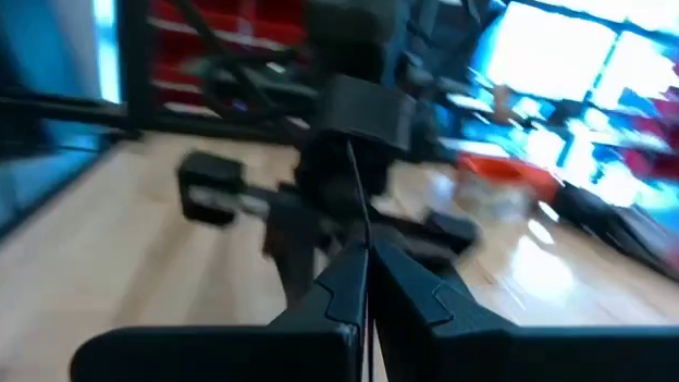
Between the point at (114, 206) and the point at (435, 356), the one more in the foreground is the point at (435, 356).
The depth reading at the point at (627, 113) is 313.8 centimetres.
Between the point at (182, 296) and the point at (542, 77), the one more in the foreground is the point at (182, 296).
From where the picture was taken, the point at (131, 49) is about 47.8 centimetres away.
